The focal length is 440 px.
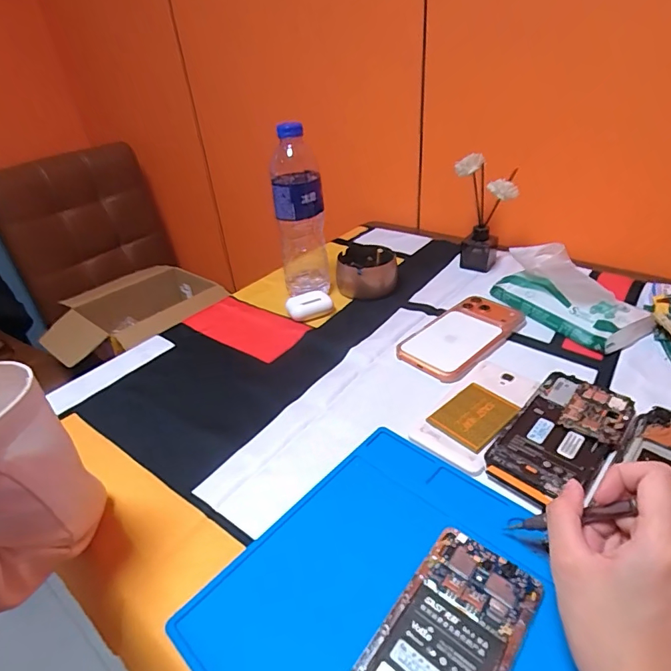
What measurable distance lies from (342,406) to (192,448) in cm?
14.9

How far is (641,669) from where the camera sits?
21.1 cm

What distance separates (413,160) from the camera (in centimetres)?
77.8

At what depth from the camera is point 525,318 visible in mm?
543

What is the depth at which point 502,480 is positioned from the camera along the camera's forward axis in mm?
356

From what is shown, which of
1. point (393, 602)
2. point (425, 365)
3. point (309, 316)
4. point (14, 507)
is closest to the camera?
point (14, 507)

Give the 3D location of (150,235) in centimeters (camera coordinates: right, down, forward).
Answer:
(-54.9, -29.8, 131.3)

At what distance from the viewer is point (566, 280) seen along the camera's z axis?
0.509 meters

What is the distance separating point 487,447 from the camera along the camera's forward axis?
377 mm

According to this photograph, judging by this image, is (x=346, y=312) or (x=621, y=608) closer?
(x=621, y=608)

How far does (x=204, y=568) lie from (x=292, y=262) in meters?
0.509

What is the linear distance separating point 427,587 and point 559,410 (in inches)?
8.14

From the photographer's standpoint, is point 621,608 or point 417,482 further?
point 417,482

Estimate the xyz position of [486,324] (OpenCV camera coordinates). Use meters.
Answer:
(0.181, -0.013, 0.529)

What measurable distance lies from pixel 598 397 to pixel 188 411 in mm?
400

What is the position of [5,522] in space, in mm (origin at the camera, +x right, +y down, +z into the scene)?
(-191, 108, 257)

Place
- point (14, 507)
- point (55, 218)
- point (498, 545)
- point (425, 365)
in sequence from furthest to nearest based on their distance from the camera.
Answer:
point (55, 218) > point (425, 365) > point (498, 545) > point (14, 507)

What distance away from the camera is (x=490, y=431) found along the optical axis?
1.292ft

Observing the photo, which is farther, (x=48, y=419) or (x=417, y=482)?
(x=417, y=482)

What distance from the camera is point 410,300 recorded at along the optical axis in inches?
24.09

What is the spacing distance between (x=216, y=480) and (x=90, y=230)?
1.108m

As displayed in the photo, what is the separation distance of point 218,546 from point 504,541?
8.24 inches

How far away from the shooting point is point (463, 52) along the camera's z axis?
0.624m
